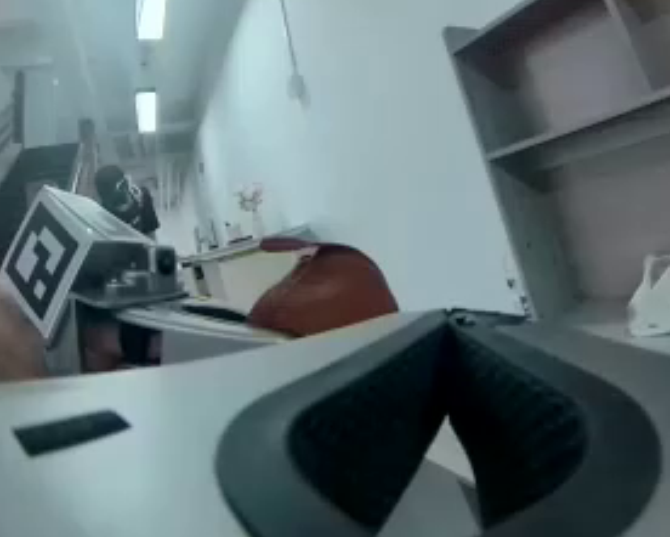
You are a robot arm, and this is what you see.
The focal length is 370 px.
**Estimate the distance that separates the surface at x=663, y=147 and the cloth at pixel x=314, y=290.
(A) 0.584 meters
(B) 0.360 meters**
(A) 0.584 meters

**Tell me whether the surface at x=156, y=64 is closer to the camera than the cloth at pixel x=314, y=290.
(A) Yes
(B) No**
(B) No

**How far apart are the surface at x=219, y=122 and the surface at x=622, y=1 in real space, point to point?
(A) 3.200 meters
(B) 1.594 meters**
(A) 3.200 meters

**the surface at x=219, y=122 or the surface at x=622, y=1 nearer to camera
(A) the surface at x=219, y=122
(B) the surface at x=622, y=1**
(B) the surface at x=622, y=1

